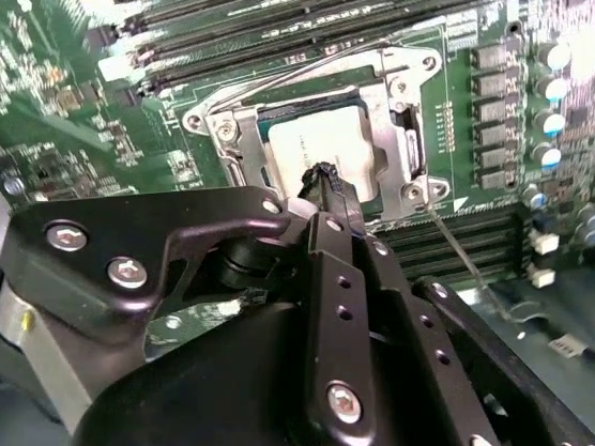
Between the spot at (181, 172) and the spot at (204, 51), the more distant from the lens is the spot at (181, 172).
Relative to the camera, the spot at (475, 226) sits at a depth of 20 centimetres.
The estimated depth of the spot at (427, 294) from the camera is 12 centimetres.
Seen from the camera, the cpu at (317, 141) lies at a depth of 17 centimetres.
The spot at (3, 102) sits 17 centimetres from the camera.
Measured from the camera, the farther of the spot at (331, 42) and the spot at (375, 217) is the spot at (375, 217).
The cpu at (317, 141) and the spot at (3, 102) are 13 centimetres apart.
